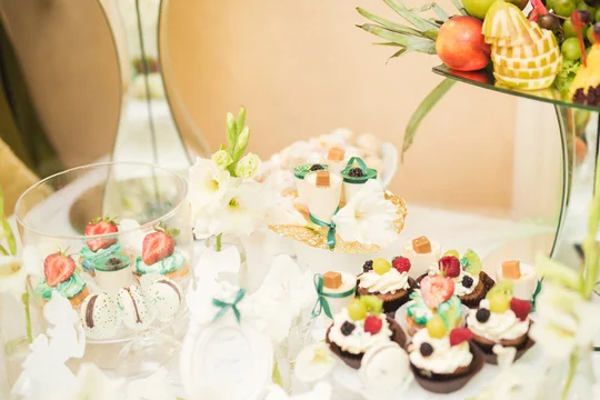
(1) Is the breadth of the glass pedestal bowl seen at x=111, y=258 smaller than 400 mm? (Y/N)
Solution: Y
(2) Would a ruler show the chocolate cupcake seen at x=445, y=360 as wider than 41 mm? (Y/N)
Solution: Y
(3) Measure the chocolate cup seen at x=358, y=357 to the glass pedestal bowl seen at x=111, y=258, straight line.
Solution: Approximately 263 mm.
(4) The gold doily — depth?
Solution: The gold doily sits about 1178 mm away.
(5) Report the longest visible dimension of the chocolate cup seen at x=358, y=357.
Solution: Best guess, 68 mm.
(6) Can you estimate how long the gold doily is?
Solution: Estimated 144 mm.
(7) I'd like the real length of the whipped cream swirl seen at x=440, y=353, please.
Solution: It comes to about 53 mm.
